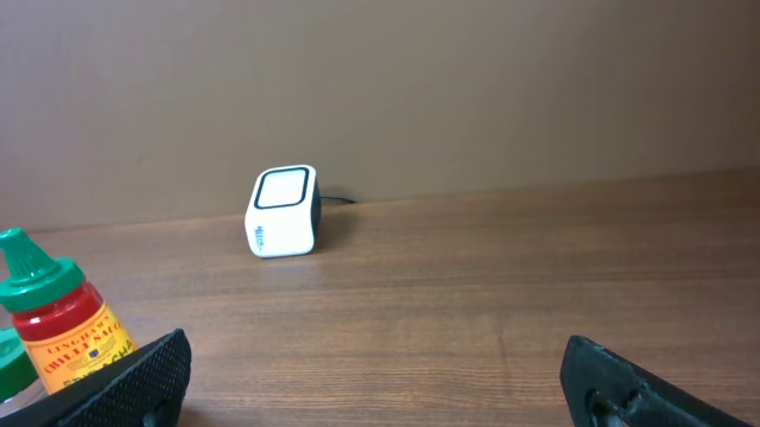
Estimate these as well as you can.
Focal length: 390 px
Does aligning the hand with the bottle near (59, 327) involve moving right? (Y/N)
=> N
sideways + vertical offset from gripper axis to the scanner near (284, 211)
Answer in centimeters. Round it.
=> In the gripper's frame, pointing the fingers straight at the scanner near (284, 211) calls for a shift of 12 centimeters to the left and 14 centimeters down.
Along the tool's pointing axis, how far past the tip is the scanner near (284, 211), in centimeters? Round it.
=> Close to 39 centimeters.
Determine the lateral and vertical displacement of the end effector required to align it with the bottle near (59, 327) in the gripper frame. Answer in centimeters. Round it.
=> In the gripper's frame, pointing the fingers straight at the bottle near (59, 327) calls for a shift of 19 centimeters to the left and 9 centimeters down.
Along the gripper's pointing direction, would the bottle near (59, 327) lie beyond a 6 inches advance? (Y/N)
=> N
